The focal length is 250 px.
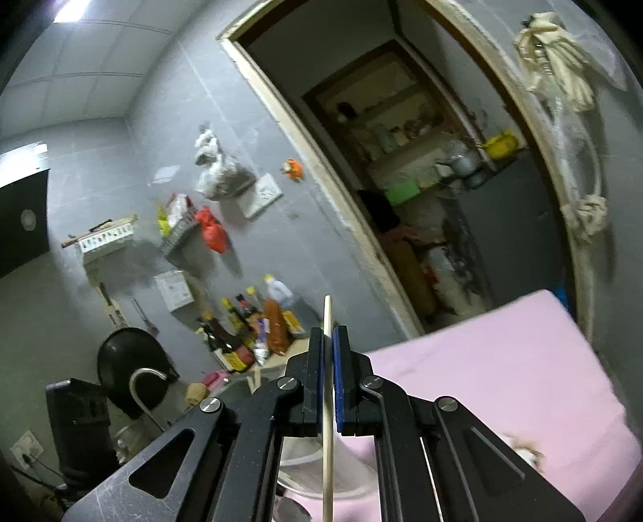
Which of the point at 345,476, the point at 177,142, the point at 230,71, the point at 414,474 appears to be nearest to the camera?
the point at 414,474

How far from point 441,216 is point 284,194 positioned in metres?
1.443

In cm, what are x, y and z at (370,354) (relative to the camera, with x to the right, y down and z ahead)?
(10.8, 19.4, 54.3)

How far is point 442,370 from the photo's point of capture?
364mm

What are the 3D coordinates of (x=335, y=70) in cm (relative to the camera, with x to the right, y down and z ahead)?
(9.9, -164.5, 153.5)

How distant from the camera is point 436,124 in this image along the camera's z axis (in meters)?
1.541

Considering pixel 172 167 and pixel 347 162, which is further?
pixel 347 162

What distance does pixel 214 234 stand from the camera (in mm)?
856

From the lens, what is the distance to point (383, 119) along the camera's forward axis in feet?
5.606

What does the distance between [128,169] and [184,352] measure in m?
0.968

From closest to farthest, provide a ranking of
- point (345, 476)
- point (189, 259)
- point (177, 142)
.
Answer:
point (345, 476), point (177, 142), point (189, 259)

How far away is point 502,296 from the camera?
975 millimetres

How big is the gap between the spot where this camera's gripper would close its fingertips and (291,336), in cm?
78.8

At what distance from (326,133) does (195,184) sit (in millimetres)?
1312

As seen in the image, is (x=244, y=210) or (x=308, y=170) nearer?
(x=308, y=170)

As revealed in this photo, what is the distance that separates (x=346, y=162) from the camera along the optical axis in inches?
72.28

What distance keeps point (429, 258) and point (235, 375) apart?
1.402 meters

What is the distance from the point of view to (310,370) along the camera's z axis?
0.086 meters

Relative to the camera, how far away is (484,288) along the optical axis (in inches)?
48.42

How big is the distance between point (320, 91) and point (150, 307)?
6.549ft

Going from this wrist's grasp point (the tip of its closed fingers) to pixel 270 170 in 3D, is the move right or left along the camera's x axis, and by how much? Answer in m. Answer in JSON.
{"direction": "left", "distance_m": 0.178}

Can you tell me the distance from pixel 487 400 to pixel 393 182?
1.868 metres

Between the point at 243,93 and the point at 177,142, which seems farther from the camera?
the point at 177,142

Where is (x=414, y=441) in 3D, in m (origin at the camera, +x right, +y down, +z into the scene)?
(0.022, 0.042, 0.047)

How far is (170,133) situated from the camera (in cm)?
84.2

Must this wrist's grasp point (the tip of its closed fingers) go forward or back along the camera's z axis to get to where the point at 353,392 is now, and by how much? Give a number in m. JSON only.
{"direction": "back", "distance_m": 0.059}

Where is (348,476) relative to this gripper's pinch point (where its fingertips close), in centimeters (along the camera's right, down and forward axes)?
(2.8, 20.7, 8.7)
